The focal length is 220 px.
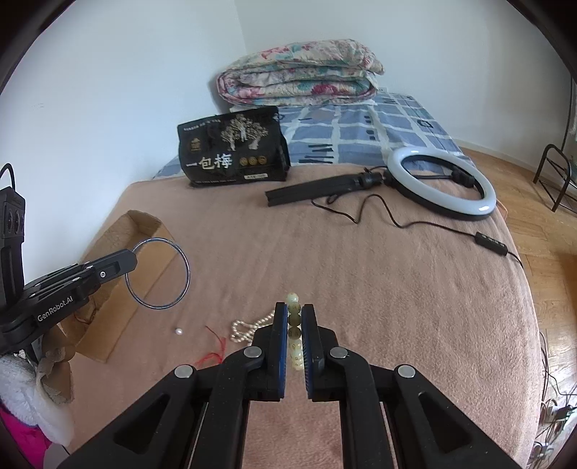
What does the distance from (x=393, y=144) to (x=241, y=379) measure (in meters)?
0.640

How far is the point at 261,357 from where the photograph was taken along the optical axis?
0.071m

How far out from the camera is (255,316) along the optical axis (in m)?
0.255

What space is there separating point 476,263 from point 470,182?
0.216 meters

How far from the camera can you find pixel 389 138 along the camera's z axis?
541 millimetres

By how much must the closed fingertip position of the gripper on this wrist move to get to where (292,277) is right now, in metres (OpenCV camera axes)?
(0.001, -0.002, 0.153)

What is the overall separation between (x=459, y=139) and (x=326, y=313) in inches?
64.44

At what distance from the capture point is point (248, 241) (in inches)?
13.23

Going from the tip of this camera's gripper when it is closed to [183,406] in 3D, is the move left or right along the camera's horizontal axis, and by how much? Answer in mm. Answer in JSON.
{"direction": "left", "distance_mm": 31}

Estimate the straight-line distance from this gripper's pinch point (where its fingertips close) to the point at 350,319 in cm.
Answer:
13.0

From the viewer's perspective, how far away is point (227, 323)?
9.98 inches

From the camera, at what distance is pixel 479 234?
0.861 ft

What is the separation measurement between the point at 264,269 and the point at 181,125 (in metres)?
0.370

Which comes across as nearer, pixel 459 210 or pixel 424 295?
pixel 424 295

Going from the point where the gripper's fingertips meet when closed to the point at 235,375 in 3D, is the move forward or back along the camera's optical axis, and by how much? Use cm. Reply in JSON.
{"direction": "back", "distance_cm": 6.8}

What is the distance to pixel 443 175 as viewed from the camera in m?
0.378

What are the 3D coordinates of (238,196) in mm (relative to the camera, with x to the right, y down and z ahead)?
(-102, -107, 421)

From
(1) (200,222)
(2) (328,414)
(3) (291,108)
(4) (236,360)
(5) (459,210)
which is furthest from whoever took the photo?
(3) (291,108)

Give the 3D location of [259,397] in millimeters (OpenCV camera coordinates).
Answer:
(-10, 48, 60)

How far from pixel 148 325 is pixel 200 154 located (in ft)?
1.140

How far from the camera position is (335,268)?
28.1 cm

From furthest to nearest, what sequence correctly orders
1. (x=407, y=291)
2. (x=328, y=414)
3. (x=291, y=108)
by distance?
1. (x=291, y=108)
2. (x=407, y=291)
3. (x=328, y=414)

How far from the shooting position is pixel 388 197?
35.4 centimetres

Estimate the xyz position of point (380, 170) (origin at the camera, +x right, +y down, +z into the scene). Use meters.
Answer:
(0.181, -0.160, 0.399)

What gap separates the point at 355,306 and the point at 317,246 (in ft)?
0.336

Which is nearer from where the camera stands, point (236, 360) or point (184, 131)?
point (236, 360)
